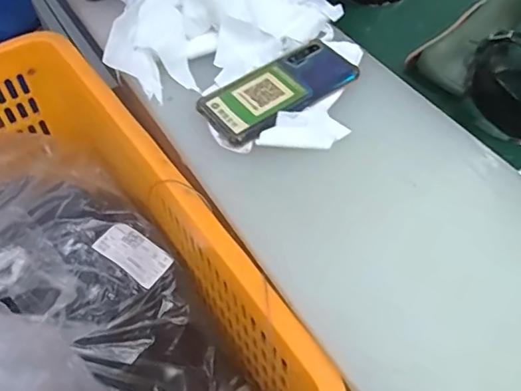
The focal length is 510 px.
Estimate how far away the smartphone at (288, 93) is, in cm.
52.2
